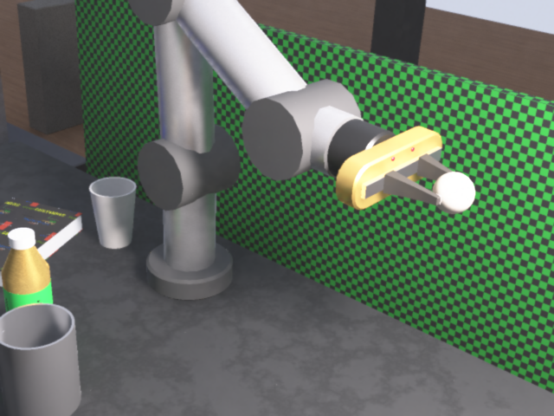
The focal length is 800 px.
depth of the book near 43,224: 127.2 cm
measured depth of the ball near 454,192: 80.1 cm
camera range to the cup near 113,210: 123.2 cm
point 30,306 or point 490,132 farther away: point 490,132
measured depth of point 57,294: 115.3 cm
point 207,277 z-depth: 114.5 cm
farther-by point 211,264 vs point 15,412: 26.6 cm
